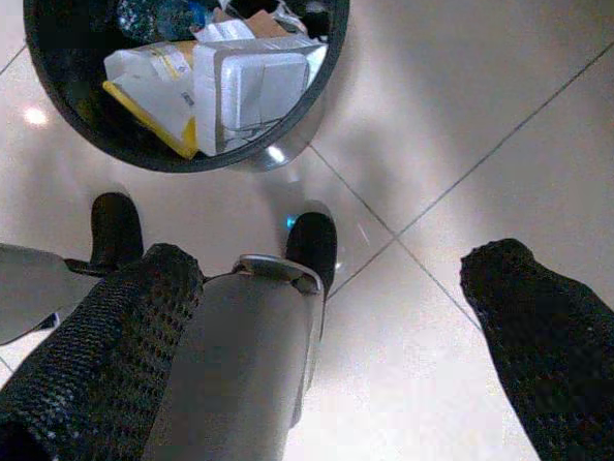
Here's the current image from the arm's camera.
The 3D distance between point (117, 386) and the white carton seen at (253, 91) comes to 38.6 cm.
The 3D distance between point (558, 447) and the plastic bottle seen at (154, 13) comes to 49.3 cm.
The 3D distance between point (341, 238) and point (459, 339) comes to 20.9 cm.
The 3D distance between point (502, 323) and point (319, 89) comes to 29.7 cm.
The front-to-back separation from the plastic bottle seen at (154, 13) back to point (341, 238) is 13.3 cm.
